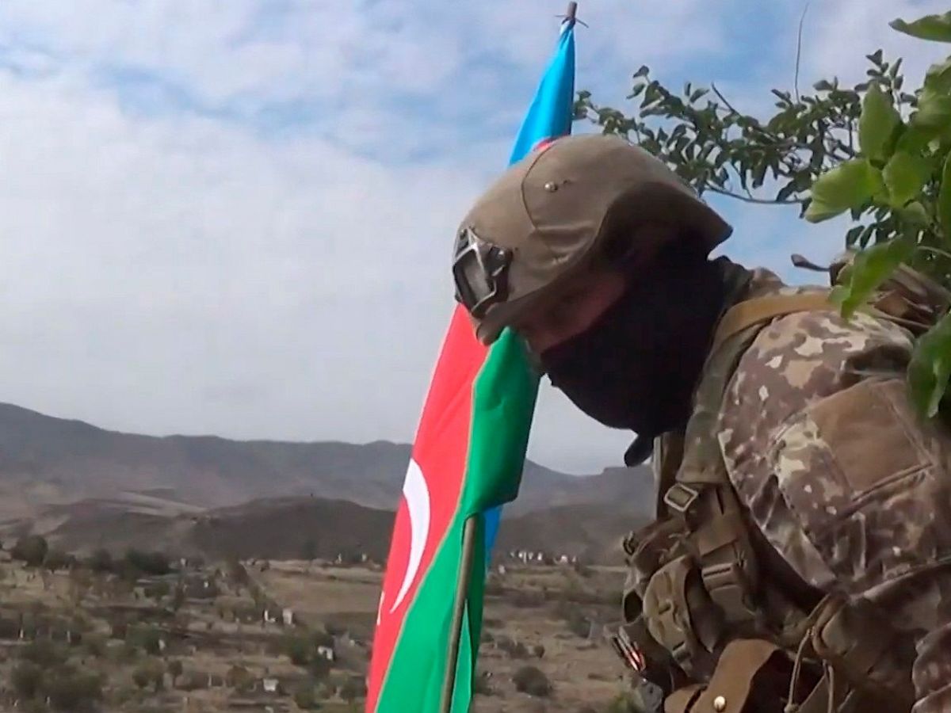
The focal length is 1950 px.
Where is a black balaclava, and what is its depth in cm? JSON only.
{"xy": [644, 346], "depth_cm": 212.7}
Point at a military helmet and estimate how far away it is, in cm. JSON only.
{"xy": [567, 223], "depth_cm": 216.4}
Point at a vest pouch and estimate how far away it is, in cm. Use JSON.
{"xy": [682, 615], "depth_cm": 203.4}
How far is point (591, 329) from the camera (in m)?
2.161
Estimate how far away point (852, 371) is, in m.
1.891
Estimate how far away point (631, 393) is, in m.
2.151
